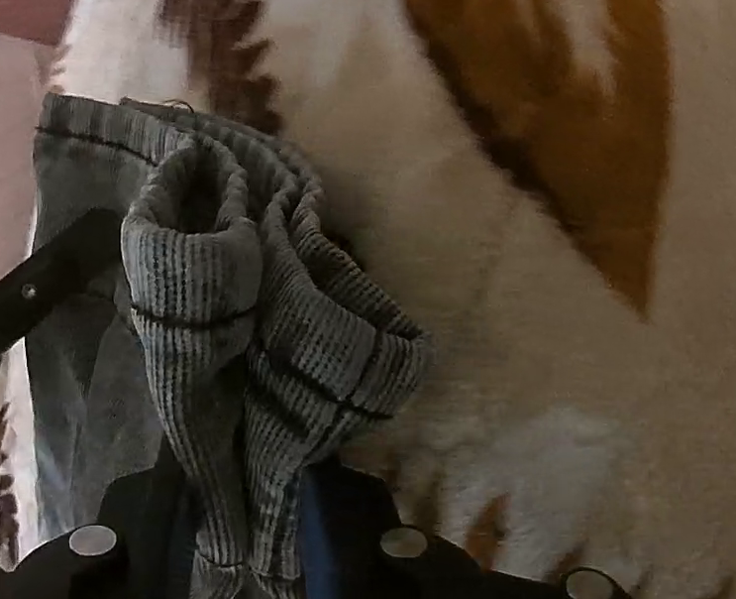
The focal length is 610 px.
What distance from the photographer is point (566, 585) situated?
70mm

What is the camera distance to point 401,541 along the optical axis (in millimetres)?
79

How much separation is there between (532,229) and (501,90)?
0.106ft

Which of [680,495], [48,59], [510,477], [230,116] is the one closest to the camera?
[680,495]

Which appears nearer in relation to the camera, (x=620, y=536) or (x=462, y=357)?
(x=620, y=536)

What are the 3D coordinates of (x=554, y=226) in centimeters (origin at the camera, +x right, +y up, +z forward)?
(3.8, 1.4, 11.8)

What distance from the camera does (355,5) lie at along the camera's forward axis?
16.8cm

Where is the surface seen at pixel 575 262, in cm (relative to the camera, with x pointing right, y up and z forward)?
(4.1, 0.7, 11.4)

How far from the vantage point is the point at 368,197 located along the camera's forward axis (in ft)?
0.519

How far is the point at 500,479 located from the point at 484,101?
0.081 meters

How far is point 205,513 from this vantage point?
0.101 m

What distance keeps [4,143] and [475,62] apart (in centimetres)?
44.3

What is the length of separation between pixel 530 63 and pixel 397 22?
0.157 feet

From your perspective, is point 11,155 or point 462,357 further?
point 11,155

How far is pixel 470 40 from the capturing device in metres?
0.134

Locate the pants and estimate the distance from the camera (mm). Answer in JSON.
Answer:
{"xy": [272, 341], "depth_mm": 96}

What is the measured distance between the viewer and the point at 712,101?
9.2 centimetres

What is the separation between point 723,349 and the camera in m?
0.091
